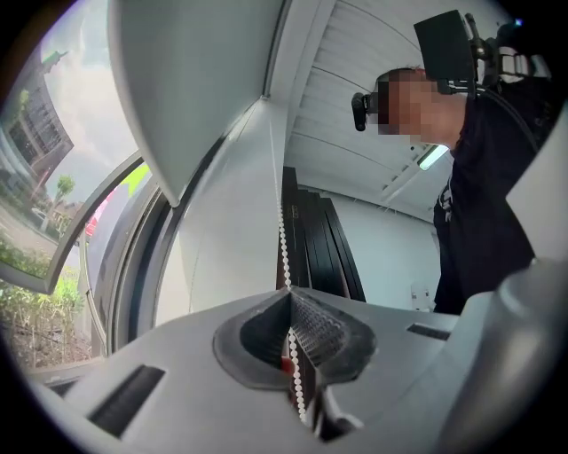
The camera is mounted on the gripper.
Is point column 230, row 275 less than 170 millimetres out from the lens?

No.

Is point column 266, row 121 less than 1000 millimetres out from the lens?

Yes.

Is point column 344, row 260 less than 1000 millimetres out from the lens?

Yes.

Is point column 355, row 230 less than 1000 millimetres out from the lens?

No.

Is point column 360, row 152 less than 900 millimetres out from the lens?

No.

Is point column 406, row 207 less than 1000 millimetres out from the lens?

No.

